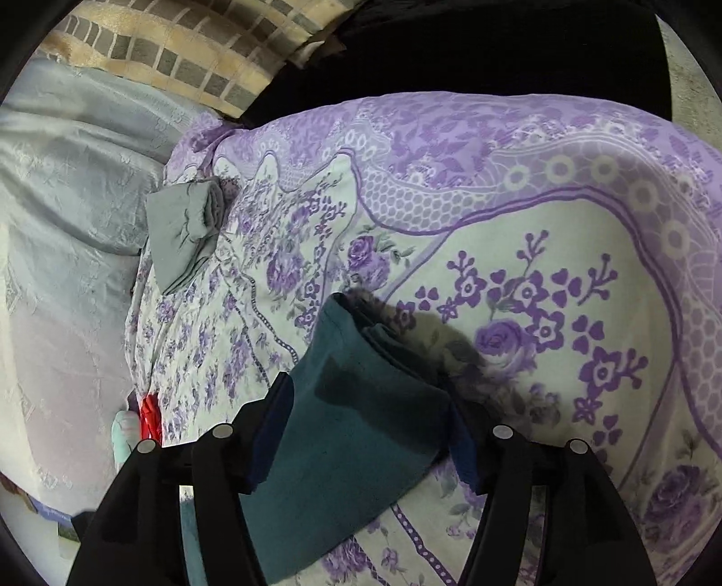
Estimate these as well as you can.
1. If you measured straight from the folded grey garment @ x=185, y=230 to the pants @ x=352, y=406 with a ruler, what would you get?
480 mm
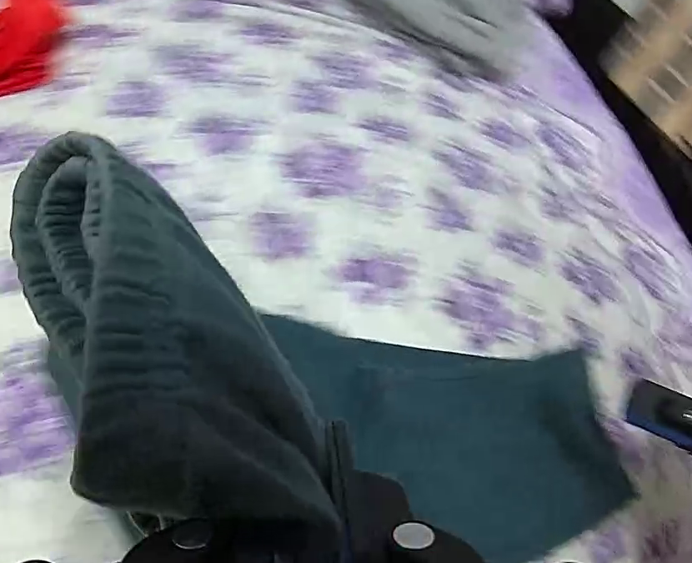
2. If you measured straight from pixel x=598, y=422 to the pants @ x=470, y=447 with a ruler, what would you get?
131 mm
